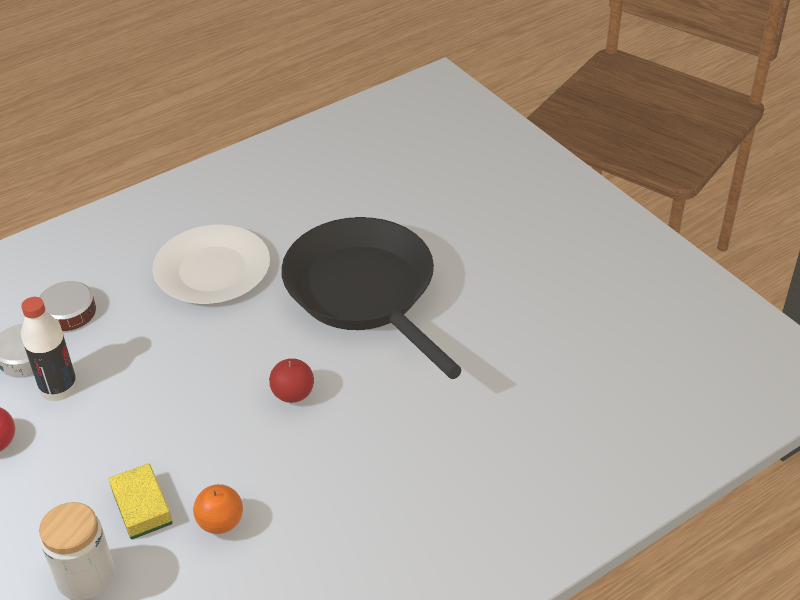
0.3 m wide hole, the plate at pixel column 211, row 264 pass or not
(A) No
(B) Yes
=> (B)
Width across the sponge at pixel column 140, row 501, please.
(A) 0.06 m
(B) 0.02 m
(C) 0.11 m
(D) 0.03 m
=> (A)
